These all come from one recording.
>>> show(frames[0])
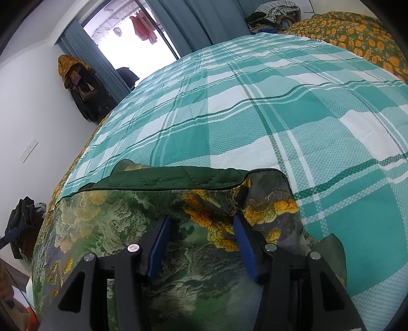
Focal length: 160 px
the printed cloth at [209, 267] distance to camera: 0.097 m
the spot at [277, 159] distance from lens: 0.145 m
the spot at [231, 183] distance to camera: 0.117 m
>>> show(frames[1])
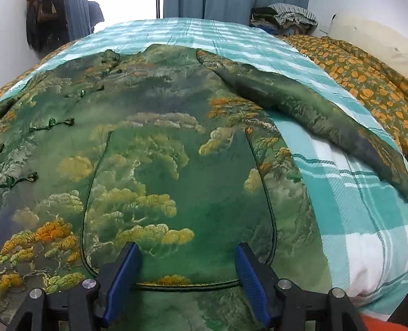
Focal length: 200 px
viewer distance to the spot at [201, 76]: 0.301 m
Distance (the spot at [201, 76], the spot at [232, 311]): 0.315 m
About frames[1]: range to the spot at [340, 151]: 0.257 m
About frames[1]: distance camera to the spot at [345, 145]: 0.251 m
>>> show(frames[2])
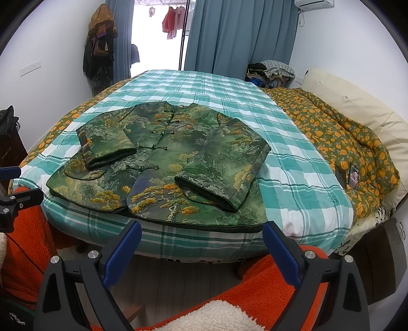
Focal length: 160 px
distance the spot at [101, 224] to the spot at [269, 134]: 0.740 m
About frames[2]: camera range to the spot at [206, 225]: 0.297 m
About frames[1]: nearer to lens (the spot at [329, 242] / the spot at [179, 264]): the spot at [179, 264]
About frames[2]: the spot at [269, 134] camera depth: 0.678 m
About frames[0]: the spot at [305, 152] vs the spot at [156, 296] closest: the spot at [156, 296]
